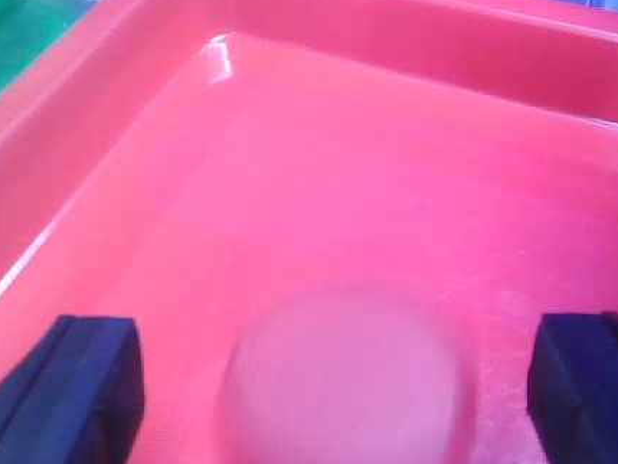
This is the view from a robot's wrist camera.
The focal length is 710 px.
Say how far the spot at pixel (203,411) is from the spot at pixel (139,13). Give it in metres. 0.14m.
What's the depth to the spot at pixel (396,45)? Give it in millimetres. 250mm.
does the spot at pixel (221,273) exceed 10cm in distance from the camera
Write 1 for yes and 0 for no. 1
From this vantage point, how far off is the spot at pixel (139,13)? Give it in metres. 0.25m.
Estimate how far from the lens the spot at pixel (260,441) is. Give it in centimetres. 18cm.
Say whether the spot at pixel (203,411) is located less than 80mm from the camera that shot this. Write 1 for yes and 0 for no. 0
